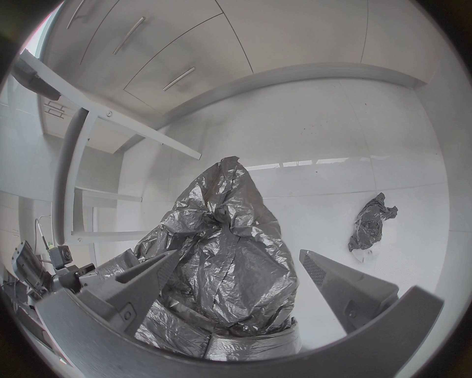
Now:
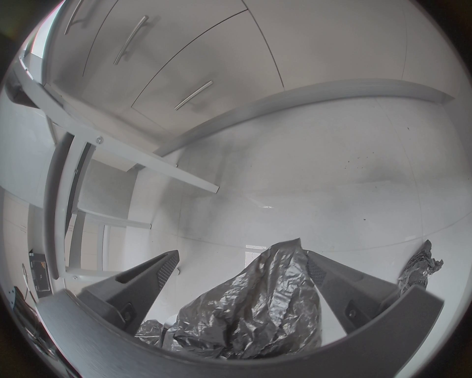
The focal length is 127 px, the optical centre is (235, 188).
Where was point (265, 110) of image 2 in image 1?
[240, 89]
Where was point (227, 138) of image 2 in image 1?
[208, 114]
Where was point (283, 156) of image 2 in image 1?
[252, 126]
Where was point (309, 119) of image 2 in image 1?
[276, 97]
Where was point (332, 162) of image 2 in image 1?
[291, 130]
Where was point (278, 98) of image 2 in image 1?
[250, 80]
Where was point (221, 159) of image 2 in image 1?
[203, 131]
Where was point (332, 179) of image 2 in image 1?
[291, 142]
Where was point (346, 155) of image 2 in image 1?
[303, 124]
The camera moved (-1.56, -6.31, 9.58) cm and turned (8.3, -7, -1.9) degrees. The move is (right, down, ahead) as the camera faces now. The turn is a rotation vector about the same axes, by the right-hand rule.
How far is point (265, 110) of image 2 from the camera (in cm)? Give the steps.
Same point in image 1: (240, 89)
Lens distortion: too large to triangulate
Depth: about 40.8 cm
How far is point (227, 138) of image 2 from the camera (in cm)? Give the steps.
Same point in image 1: (208, 114)
Lens distortion: too large to triangulate
Depth: about 48.8 cm
